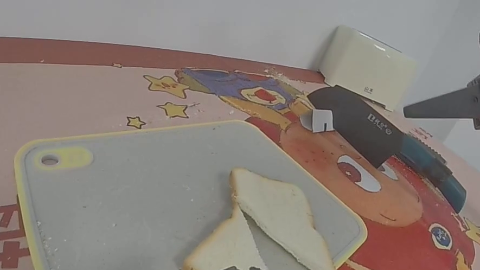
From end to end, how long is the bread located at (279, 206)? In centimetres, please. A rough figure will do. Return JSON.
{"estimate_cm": 10}
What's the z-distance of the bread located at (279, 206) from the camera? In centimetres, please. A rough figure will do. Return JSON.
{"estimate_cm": 22}
